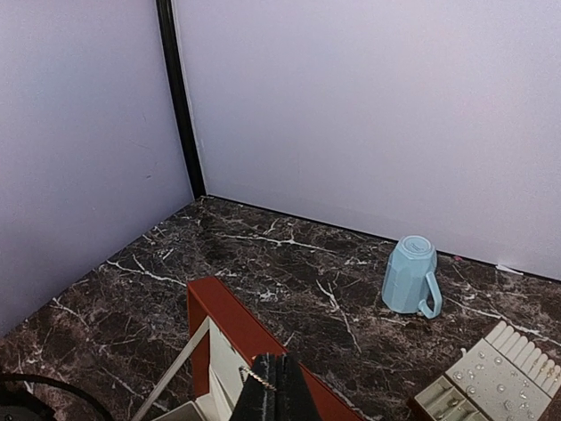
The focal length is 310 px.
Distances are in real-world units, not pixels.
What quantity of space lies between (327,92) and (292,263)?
347 millimetres

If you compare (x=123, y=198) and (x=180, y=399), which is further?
(x=123, y=198)

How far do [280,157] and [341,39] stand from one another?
1.010 ft

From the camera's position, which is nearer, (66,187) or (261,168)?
(66,187)

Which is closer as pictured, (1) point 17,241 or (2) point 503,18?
(2) point 503,18

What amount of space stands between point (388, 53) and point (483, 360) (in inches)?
20.38

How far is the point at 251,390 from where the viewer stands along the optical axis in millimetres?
69

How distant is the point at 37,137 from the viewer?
0.489 metres

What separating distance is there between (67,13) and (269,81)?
498 millimetres

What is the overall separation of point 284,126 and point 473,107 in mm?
401

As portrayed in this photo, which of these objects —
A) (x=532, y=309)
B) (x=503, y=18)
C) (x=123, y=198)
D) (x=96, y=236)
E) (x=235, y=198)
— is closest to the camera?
(x=503, y=18)

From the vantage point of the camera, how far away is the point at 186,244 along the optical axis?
676 millimetres

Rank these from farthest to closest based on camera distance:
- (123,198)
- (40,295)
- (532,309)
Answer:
1. (123,198)
2. (40,295)
3. (532,309)

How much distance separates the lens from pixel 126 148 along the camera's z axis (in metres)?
0.695

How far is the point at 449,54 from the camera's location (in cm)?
41.9

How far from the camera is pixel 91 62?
0.550 meters

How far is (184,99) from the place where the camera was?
0.785 meters

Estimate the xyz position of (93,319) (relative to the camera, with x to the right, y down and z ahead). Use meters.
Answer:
(-0.352, 0.206, 0.478)

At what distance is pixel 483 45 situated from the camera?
1.239ft

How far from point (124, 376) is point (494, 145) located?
0.724 m

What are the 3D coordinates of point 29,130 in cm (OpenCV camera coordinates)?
(-51.8, -16.7, 46.9)

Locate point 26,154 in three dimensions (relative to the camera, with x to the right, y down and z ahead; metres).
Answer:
(-0.528, -0.117, 0.474)

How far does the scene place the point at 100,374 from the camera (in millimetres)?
375
